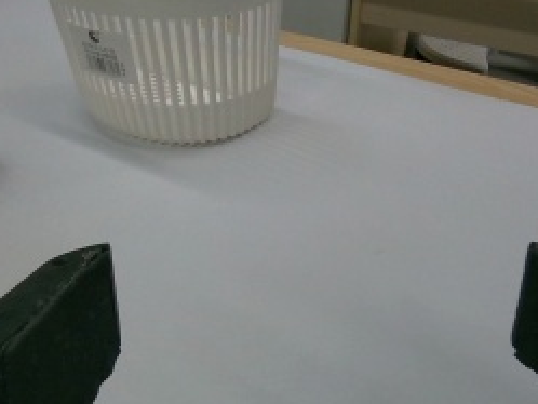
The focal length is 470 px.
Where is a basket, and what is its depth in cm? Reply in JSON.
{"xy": [169, 35], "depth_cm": 26.0}
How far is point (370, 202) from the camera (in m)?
0.270
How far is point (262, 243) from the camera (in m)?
0.243
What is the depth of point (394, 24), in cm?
141.1
